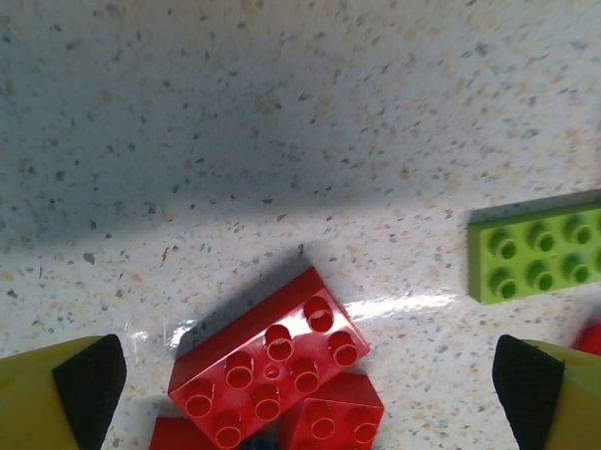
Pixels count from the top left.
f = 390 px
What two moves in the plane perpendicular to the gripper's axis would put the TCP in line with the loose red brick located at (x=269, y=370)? left by 13 millimeters; down by 34 millimeters
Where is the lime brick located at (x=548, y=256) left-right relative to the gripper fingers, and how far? right by 94 millimeters
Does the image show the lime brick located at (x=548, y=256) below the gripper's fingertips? no
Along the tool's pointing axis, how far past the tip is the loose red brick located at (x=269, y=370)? 25 millimeters
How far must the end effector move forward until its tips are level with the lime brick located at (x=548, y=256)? 62 millimeters
